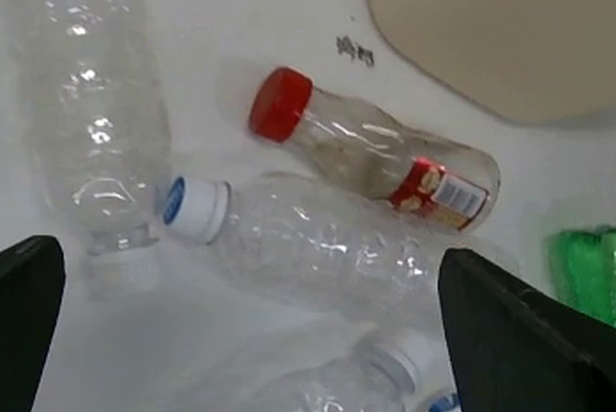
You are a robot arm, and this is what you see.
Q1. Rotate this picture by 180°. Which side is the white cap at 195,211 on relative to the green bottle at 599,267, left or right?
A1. Right

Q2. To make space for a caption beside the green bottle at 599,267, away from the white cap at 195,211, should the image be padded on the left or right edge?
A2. Right

